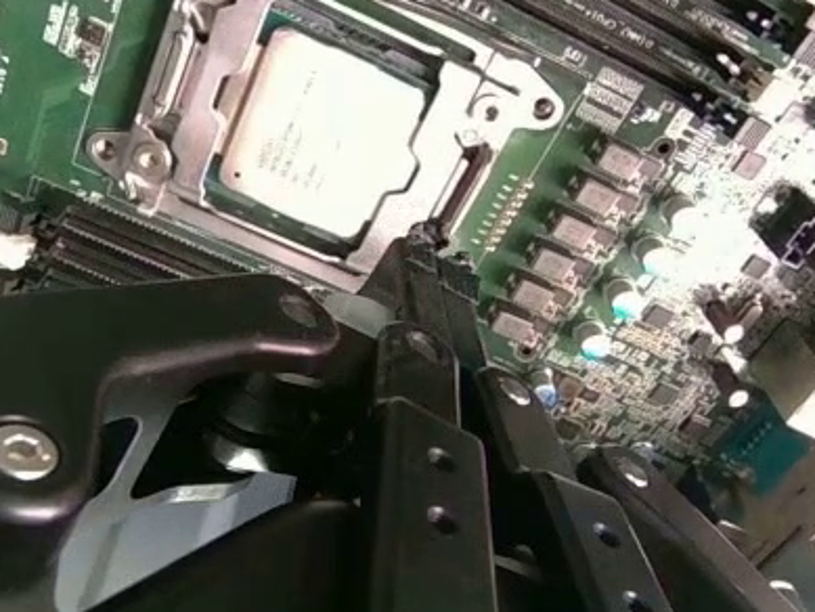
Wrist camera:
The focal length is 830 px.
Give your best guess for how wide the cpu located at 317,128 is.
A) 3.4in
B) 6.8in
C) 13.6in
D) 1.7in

D) 1.7in

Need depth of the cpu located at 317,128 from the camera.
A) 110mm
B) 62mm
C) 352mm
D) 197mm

D) 197mm

